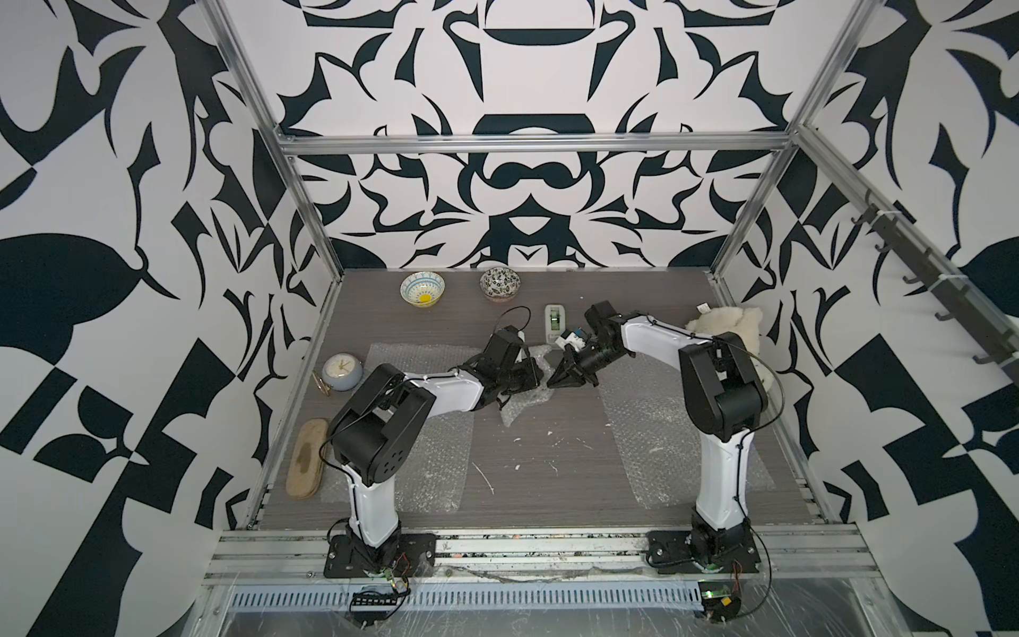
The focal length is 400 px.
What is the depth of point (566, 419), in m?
0.93
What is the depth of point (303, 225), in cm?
109.6
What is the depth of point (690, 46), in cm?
80.6
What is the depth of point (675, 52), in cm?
82.1
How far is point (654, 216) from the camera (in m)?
1.14
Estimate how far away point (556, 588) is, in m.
0.72
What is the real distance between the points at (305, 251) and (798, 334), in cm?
127.4
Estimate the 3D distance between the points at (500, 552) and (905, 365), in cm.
79.2
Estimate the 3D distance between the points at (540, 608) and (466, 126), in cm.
98.7
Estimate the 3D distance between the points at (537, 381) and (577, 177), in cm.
54.5
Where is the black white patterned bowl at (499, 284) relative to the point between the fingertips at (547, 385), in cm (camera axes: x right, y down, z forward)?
-11.8, -24.7, 24.2
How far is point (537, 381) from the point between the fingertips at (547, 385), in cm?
8.8
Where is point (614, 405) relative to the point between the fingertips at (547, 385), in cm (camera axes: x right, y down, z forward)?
16.1, 5.3, 3.0
